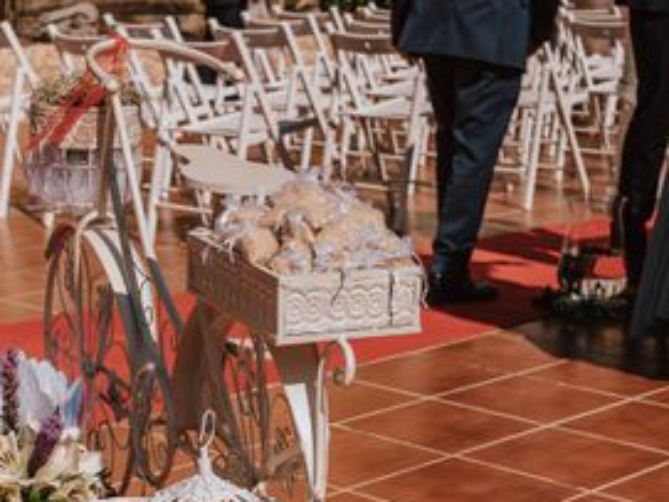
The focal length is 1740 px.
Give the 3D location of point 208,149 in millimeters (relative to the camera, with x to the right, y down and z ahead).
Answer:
(-254, -204, 3502)

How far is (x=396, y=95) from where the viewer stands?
897 cm

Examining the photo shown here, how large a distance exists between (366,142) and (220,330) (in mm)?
5484

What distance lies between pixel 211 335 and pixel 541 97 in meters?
5.65

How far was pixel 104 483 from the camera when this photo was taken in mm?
3471

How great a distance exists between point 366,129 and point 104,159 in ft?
16.5

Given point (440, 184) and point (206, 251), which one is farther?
point (440, 184)

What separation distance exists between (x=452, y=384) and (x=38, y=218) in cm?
341

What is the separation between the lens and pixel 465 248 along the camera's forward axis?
610cm

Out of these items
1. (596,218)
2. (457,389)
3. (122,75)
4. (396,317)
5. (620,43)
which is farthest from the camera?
(620,43)

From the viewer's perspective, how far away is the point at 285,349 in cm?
283

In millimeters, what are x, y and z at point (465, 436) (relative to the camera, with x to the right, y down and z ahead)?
(337, 479, 4523)

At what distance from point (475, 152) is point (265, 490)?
3.10 metres

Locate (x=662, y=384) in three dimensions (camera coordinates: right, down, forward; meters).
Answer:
(0.95, 0.39, 5.11)

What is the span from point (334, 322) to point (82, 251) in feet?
3.82

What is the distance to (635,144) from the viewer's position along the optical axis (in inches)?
232

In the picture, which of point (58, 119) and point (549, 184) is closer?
point (58, 119)

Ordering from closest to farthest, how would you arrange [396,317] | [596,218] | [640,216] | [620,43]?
[396,317], [640,216], [596,218], [620,43]

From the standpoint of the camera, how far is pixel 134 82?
364 cm

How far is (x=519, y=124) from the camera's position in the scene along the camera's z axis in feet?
32.8

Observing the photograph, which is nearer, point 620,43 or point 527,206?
point 527,206

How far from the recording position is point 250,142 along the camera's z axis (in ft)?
26.9

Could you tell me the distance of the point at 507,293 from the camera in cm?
641
